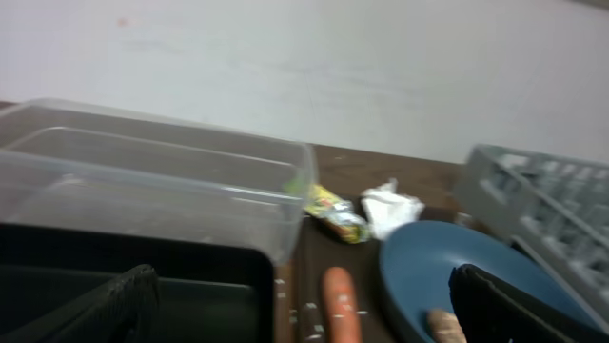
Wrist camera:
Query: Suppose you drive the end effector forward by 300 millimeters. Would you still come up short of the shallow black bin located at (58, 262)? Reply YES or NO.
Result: NO
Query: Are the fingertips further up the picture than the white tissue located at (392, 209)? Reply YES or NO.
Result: NO.
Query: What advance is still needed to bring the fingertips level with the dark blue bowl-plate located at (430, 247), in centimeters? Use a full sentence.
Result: For the fingertips to be even with the dark blue bowl-plate located at (430, 247), the arm must advance 22.3 centimeters.
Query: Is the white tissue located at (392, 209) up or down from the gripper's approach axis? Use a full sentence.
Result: For pointing at the white tissue located at (392, 209), the required vertical shift in the gripper's frame is down.
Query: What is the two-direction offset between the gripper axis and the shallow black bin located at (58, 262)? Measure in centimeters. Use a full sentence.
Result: In the gripper frame, pointing the fingers straight at the shallow black bin located at (58, 262) calls for a shift of 21.8 centimeters to the left and 11.7 centimeters down.
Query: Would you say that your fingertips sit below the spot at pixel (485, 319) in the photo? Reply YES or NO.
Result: NO.
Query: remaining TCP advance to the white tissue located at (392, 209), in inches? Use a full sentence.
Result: Counting only the direction the gripper points, the white tissue located at (392, 209) is ahead of the jaw tips by 11.4 inches.
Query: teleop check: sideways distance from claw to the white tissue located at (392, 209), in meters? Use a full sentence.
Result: Seen from the wrist camera, the white tissue located at (392, 209) is offset from the fingertips by 0.118 meters to the right.
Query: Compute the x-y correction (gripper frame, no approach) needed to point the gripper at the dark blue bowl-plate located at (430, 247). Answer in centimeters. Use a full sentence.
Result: The alignment correction needed for the dark blue bowl-plate located at (430, 247) in the end effector's frame is 14.9 centimeters to the right and 17.3 centimeters down.
